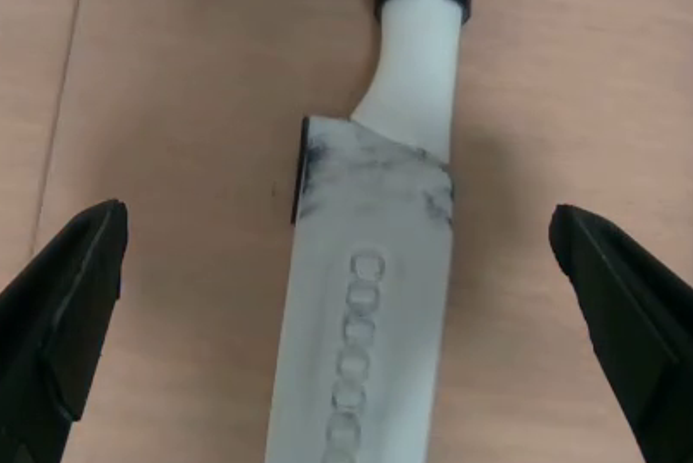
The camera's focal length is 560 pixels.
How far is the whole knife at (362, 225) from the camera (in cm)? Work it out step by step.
Real size: about 4.7 cm
Edge pixels: (295, 218), (452, 236)
Apparent size = sqrt((452 - 295)^2 + (236 - 218)^2) = 158 px
Depth = focal length * real size / apparent size = 560 * 4.7 / 158 = 16.7 cm
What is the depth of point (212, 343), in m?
0.17
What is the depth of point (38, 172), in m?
0.18
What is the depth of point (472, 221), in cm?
18.0
